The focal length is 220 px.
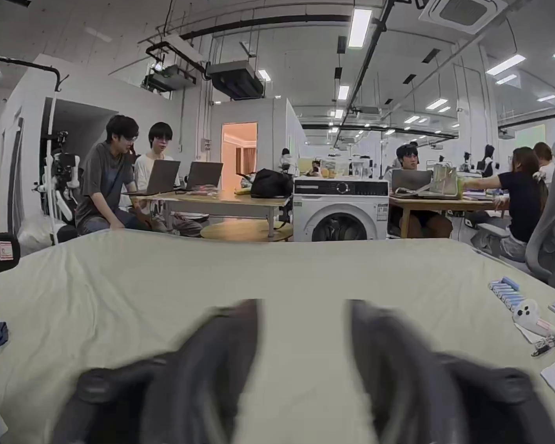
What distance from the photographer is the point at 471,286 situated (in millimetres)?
460

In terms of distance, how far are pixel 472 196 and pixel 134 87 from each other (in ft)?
21.295

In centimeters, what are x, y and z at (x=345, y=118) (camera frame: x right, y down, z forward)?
(229.2, -359.7, 690.0)

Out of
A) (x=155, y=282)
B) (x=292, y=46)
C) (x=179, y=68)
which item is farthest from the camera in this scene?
(x=292, y=46)

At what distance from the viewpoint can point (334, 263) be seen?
74.7 cm

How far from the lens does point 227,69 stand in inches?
173.26

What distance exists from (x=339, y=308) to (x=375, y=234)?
950 millimetres

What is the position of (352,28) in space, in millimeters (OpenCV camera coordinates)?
(1162, -3233, 2618)

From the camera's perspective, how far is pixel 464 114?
4186 millimetres

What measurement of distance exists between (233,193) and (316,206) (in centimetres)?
54.1

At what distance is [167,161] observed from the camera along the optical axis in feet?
4.273

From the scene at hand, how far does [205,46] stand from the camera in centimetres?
472.6

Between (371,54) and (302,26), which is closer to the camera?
(371,54)

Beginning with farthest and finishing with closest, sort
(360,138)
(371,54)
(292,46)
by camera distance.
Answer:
1. (360,138)
2. (292,46)
3. (371,54)

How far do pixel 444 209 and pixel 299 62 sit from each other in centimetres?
696.4

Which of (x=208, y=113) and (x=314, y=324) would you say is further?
(x=208, y=113)

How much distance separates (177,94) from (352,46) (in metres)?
4.899

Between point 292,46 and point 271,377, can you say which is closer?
point 271,377

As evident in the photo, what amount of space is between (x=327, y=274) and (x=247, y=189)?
935mm

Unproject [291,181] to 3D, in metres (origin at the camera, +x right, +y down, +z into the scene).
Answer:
(0.085, -0.244, 1.333)

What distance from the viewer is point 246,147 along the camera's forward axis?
663.8 centimetres

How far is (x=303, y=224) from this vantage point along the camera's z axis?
1.360 metres

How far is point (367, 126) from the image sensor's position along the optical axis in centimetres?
687.9
